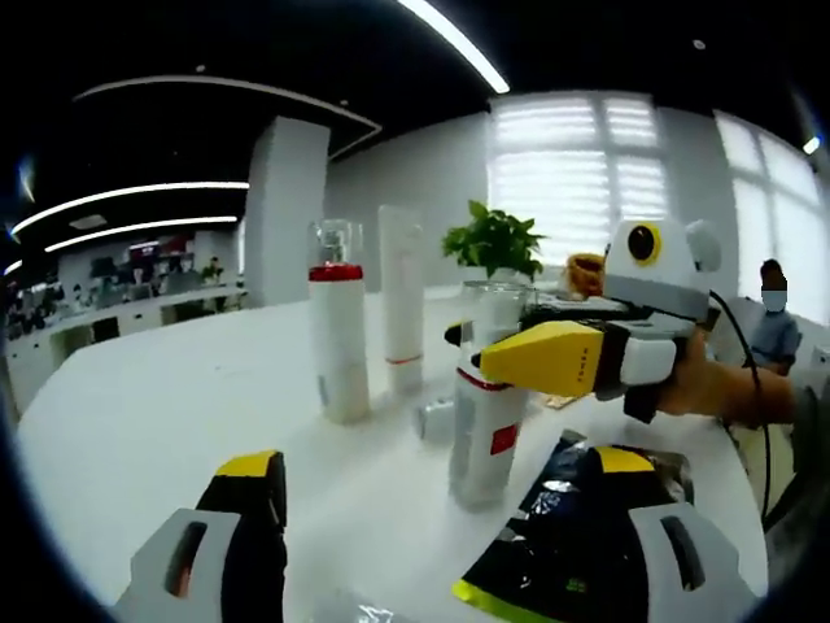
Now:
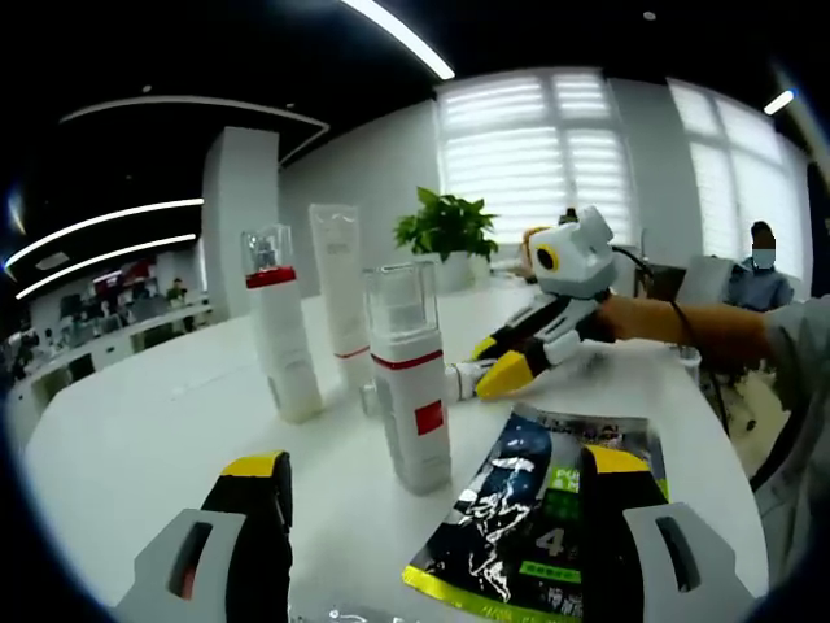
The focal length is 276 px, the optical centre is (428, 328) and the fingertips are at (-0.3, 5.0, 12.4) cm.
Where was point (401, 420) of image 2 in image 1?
[478, 439]
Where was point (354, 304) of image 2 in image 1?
[412, 311]
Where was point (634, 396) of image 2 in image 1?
[674, 435]
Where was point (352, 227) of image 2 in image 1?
[418, 234]
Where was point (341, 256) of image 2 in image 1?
[406, 261]
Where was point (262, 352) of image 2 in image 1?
[317, 348]
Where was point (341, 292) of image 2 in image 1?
[402, 298]
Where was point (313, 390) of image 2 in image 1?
[364, 393]
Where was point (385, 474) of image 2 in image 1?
[436, 488]
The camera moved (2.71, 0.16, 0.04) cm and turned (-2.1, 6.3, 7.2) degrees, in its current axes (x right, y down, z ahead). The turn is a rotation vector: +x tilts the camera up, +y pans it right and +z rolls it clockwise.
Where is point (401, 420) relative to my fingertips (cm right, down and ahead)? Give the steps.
In image 1: (478, 439)
Lens distortion: too large to triangulate
Depth by eye ≈ 12.1 cm
Right of the camera ≈ -1.2 cm
Down from the camera ≈ 4.2 cm
From the fingertips = (right, down, depth) − fingertips = (-1.2, 4.2, 12.1) − (-0.3, 5.0, 12.4) = (-0.9, -0.8, -0.3) cm
Between the fingers? yes
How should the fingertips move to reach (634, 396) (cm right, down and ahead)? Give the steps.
In image 1: (674, 435)
Lens distortion: too large to triangulate
Depth by eye ≈ 19.3 cm
Right of the camera ≈ 18.7 cm
Down from the camera ≈ 6.1 cm
From the fingertips = (right, down, depth) − fingertips = (18.7, 6.1, 19.3) − (-0.3, 5.0, 12.4) = (19.0, 1.1, 6.9) cm
Between the fingers? no
